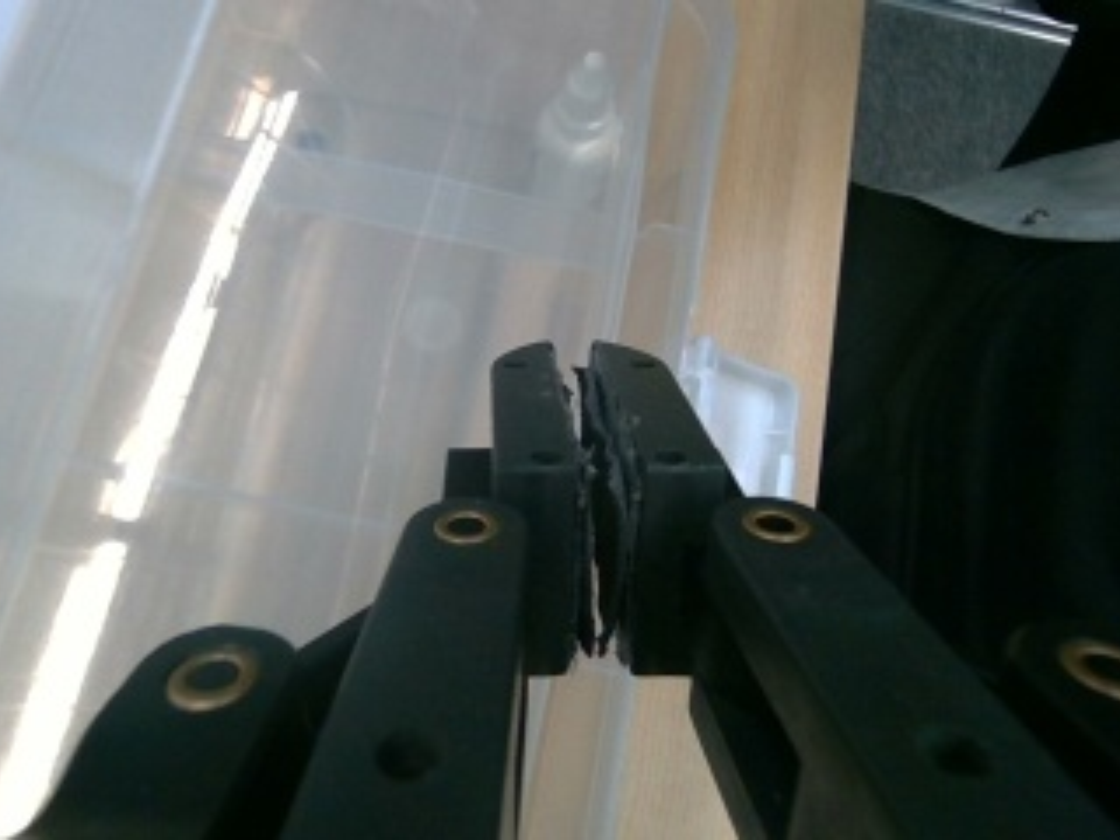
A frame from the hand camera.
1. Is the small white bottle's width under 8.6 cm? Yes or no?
Yes.
